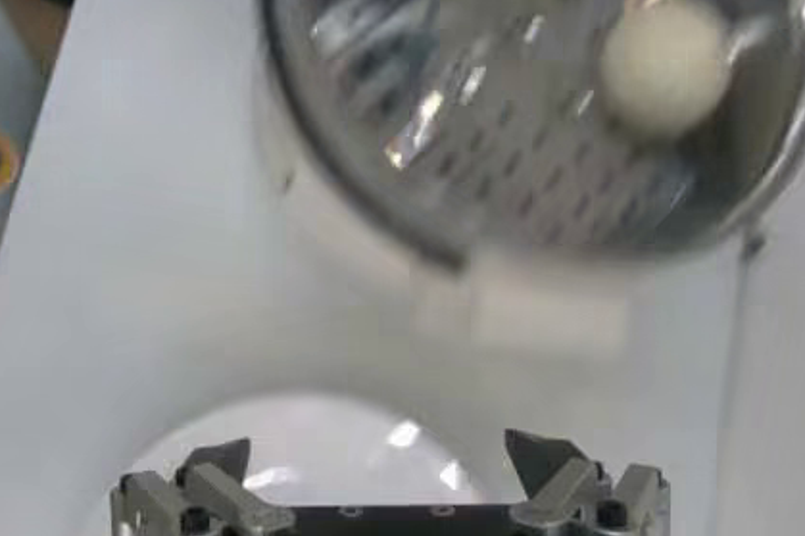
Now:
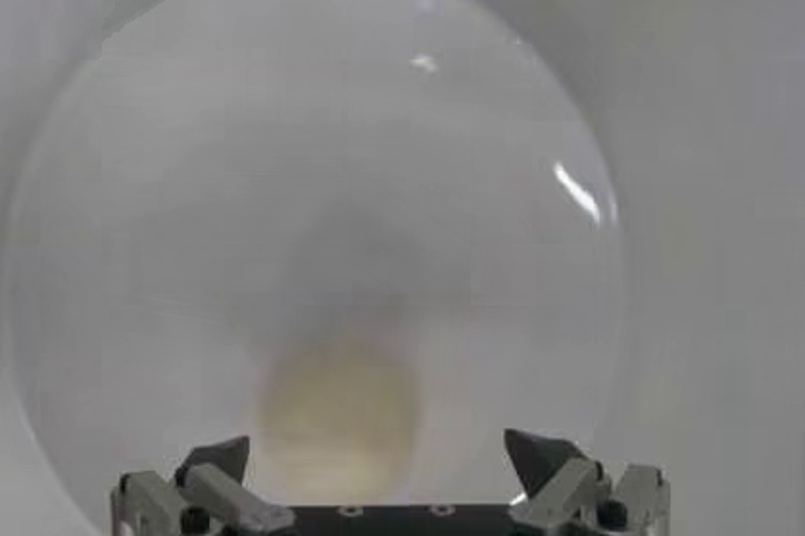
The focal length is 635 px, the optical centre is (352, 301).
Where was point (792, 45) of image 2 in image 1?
[676, 456]
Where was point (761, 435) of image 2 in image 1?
out of view
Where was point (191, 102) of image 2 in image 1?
hidden
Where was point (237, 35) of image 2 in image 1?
[246, 433]
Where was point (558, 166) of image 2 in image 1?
out of view
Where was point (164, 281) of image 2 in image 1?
out of view
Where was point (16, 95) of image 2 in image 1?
[92, 451]
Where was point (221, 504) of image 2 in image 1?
on the gripper
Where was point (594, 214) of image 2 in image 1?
out of view
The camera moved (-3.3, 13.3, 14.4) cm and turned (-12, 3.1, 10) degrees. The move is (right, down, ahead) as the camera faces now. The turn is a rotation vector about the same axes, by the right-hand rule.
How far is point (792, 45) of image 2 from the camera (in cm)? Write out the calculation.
Match in image 1: (676, 456)
Lens distortion: small
Corrected for the turn = (676, 456) rotated by (12, -3.1, -10) degrees = (638, 266)
Parallax in y = 266 - 45 = 221 px
Pixels from centre = 266 - 301 = -35 px
Depth = (focal length * move down - pixels from centre * move ahead) / parallax = (635 * 13.3 - (-35) * 14.4) / 221 = (8445.5 - (-504)) / 221 = 8949.5 / 221 = 40.5 cm
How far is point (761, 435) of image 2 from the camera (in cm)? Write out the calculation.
Match in image 1: out of view, so can't triangulate
Depth by eye: about 41.2 cm
